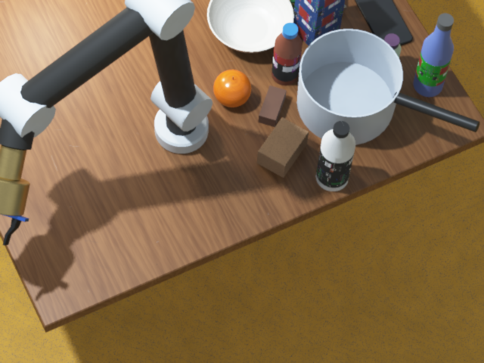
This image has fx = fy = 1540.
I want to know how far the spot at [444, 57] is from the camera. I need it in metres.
2.96

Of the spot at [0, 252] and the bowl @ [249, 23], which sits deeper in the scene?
spot at [0, 252]

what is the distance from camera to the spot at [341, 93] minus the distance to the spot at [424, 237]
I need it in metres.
-0.67

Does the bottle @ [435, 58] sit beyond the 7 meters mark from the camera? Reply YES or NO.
NO

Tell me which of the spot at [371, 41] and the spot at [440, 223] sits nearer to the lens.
spot at [371, 41]

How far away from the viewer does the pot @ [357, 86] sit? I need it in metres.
3.09

